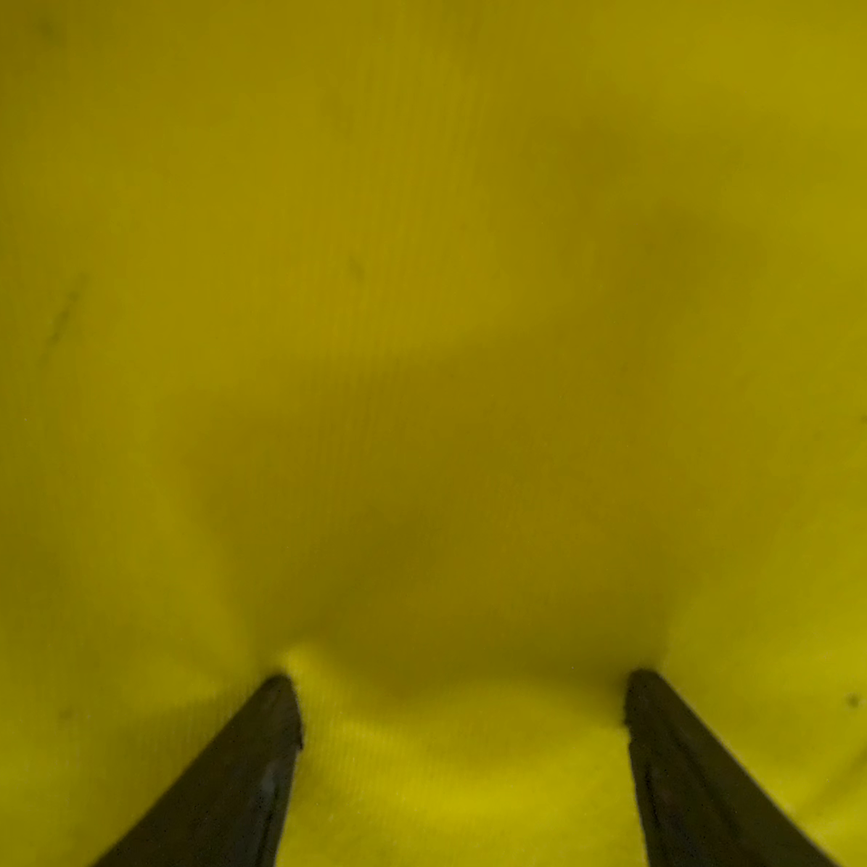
jaw alignment to the yellow cloth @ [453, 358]	right 1 mm and up 63 mm
the yellow cloth offset from the fingertips along pointing direction	11 mm
